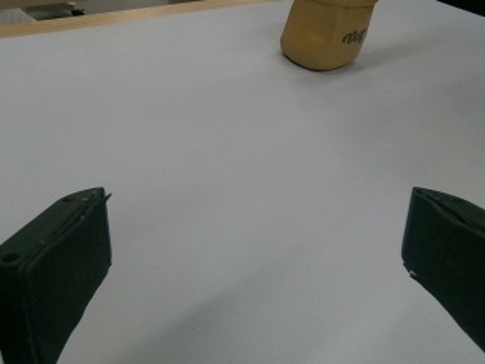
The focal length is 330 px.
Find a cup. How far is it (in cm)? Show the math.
Position in the image: (328, 23)
Endpoints: (282, 34), (366, 34)
Size in pixels = 366 − 282 = 84 px
Physical size ≈ 7.9 cm
Depth = focal length × physical size / size in pixels = 330 × 7.9 / 84 = 31.0 cm
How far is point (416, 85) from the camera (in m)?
0.321
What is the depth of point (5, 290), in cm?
5.9
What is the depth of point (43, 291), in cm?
6.3
